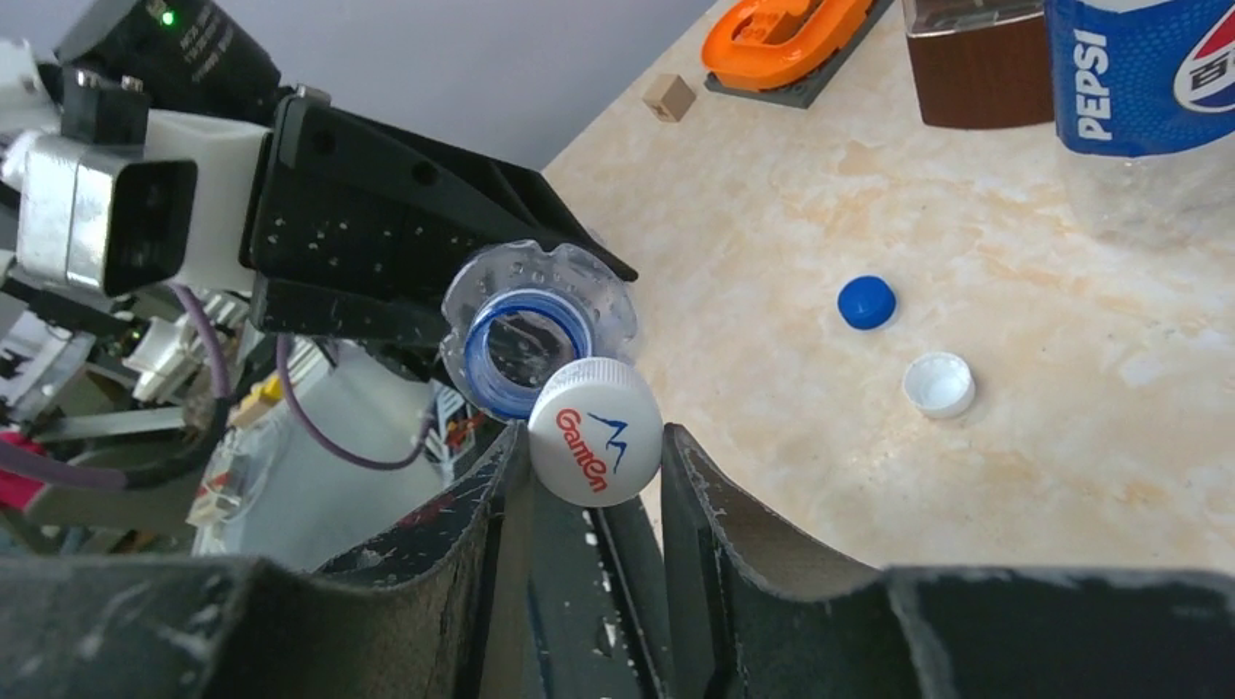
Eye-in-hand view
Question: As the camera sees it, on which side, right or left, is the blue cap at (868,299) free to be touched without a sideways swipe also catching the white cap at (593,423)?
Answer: Right.

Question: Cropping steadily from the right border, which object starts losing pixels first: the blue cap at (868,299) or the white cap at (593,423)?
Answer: The blue cap.

